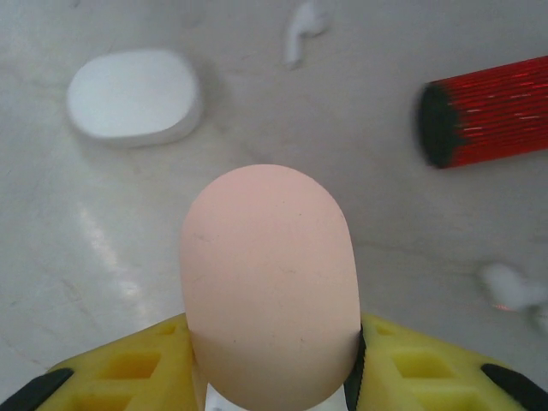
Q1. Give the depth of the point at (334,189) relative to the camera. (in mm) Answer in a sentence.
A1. The point at (334,189) sits 168 millimeters from the camera.

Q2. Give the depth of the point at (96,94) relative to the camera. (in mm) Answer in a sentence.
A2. The point at (96,94) sits 150 millimeters from the camera.

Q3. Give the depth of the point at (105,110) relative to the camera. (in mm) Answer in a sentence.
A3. The point at (105,110) sits 149 millimeters from the camera.

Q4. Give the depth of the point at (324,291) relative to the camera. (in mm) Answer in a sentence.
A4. The point at (324,291) sits 75 millimeters from the camera.

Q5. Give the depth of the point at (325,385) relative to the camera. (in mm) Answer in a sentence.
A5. The point at (325,385) sits 76 millimeters from the camera.

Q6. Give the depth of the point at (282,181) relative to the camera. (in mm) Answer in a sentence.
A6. The point at (282,181) sits 76 millimeters from the camera.

